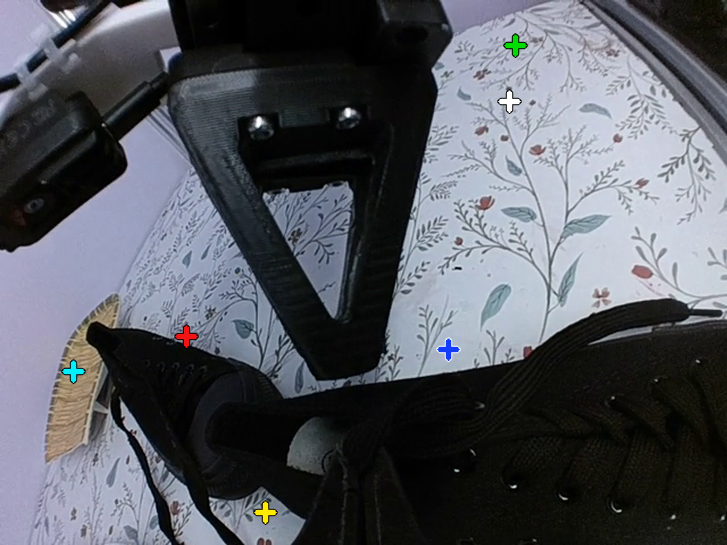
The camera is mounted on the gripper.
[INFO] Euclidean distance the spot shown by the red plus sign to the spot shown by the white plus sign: 353 mm.
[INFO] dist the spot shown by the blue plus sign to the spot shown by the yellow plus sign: 138 mm.
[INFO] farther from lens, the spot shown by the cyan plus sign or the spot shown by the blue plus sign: The spot shown by the cyan plus sign.
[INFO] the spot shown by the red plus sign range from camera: 334 mm.
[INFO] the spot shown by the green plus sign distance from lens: 334 mm.
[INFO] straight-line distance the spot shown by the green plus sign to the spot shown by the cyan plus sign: 668 mm.
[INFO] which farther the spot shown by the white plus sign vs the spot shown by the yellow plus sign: The spot shown by the white plus sign.
